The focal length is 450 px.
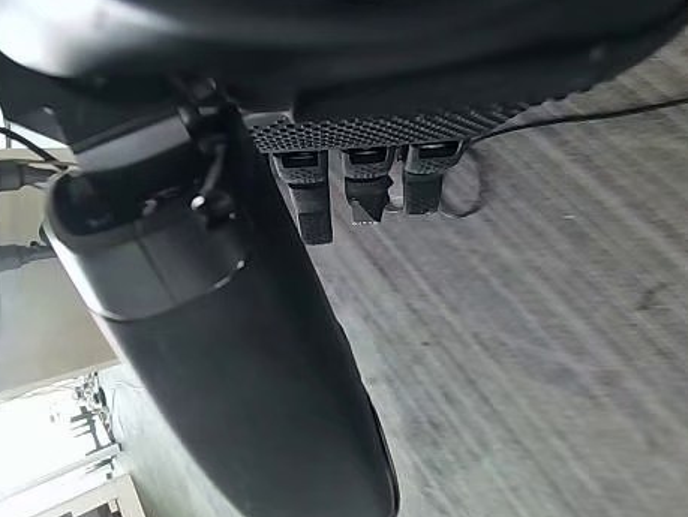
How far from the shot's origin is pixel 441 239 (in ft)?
2.58

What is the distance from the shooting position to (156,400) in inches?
2.85

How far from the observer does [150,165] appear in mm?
64

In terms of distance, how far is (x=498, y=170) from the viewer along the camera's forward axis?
0.69 metres

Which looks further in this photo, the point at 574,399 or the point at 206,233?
the point at 574,399

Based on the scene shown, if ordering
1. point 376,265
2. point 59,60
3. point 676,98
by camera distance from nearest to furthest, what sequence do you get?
point 59,60
point 676,98
point 376,265

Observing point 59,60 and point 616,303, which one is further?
point 616,303

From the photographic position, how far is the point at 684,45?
0.53 meters

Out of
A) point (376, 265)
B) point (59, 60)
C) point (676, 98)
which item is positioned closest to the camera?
point (59, 60)

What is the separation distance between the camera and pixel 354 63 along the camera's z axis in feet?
0.20

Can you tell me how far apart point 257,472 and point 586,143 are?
643mm

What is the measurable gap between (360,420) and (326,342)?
0.051ft

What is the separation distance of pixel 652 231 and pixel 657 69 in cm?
18.3

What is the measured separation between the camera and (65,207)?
0.207 ft

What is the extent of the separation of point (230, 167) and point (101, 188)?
0.76 inches

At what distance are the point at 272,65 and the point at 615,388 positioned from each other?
0.71m

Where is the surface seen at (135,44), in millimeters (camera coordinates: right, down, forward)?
(-26, -27, 55)

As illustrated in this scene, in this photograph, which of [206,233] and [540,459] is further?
[540,459]

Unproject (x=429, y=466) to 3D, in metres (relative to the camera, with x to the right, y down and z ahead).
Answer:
(0.160, 0.398, 0.888)

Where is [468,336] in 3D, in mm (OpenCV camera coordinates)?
(204, 130, 780)

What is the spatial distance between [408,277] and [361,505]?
0.78m

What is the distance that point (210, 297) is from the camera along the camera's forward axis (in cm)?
6.7

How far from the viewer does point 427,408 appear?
86.6 cm
